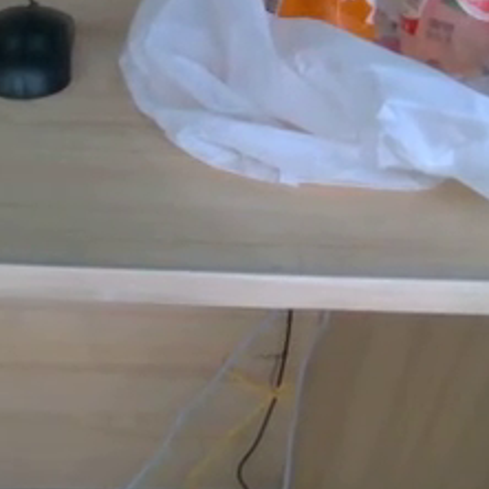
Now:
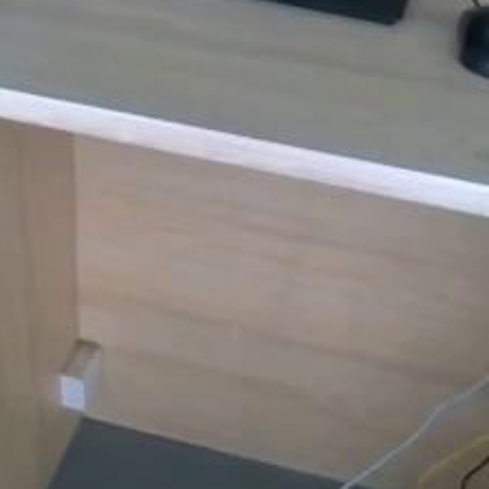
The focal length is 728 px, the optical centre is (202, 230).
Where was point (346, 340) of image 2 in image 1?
[88, 354]
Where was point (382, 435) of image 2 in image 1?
[153, 438]
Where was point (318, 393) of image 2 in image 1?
[76, 411]
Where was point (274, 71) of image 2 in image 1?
out of view
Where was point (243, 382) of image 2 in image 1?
out of view
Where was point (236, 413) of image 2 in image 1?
[0, 446]
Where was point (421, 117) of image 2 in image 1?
out of view
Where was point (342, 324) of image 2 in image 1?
[78, 339]
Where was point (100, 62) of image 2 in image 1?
out of view
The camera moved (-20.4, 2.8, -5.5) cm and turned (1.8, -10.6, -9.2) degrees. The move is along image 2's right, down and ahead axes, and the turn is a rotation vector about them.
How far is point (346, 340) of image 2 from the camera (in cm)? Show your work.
Same point in image 1: (88, 354)
Lens distortion: small
Without the rotation = (88, 354) rotated by (-1.8, 10.6, 9.2) degrees = (203, 367)
Shift in x = 203 - 346 = -143 px
Pixels from centre = 203 - 202 = 1 px
Depth = (focal length * move right - pixels from centre * move ahead) / shift = (728 * (-20.4) - 1 * (-5.5)) / (-143) = (-14851.2 - (-5.5)) / (-143) = -14845.7 / (-143) = 103.8 cm
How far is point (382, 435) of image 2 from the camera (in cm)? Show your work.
Same point in image 1: (153, 438)
Lens distortion: small
Without the rotation = (153, 438) rotated by (-1.8, 10.6, 9.2) degrees = (253, 463)
Shift in x = 253 - 382 = -129 px
Pixels from centre = 253 - 202 = 51 px
Depth = (focal length * move right - pixels from centre * move ahead) / shift = (728 * (-20.4) - 51 * (-5.5)) / (-129) = (-14851.2 - (-280.5)) / (-129) = -14570.7 / (-129) = 113.0 cm
